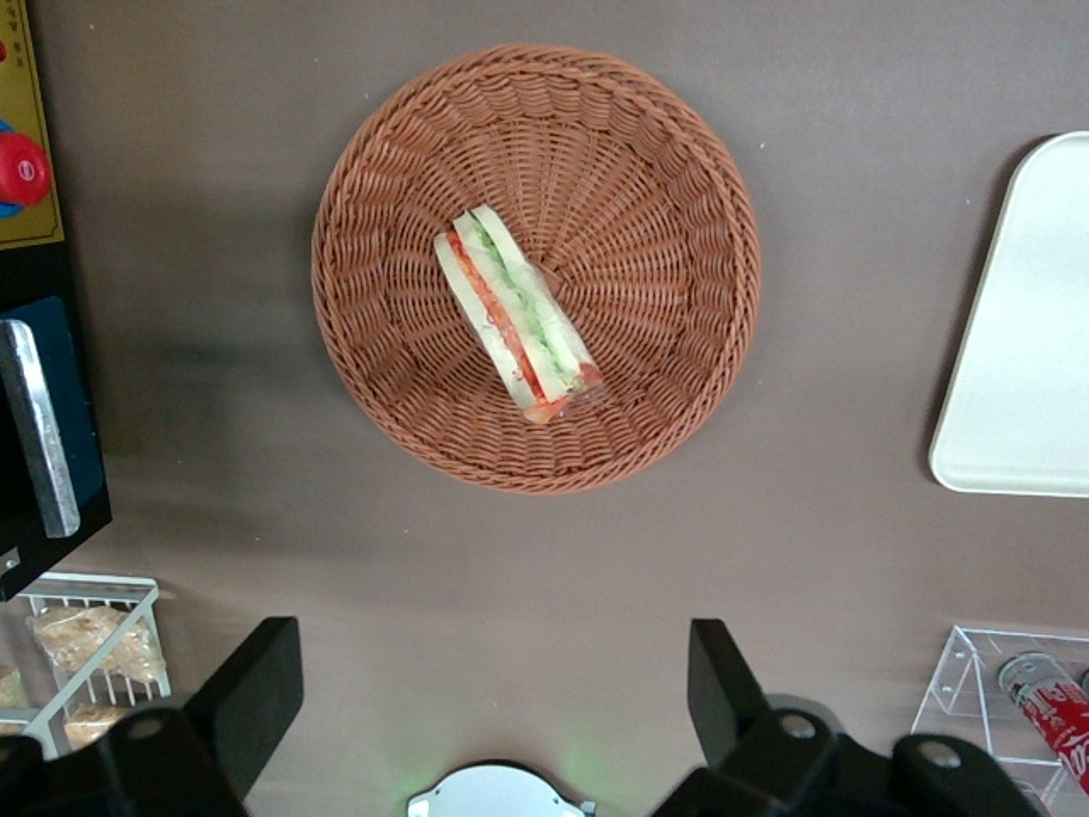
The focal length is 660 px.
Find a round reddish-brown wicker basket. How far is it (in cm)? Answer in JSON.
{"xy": [392, 188], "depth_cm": 44.3}
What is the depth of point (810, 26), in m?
0.414
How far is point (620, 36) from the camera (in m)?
0.419
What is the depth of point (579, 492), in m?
0.555
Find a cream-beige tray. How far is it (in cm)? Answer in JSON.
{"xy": [1028, 322], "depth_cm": 47.9}
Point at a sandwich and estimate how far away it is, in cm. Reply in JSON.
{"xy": [514, 315], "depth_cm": 40.4}
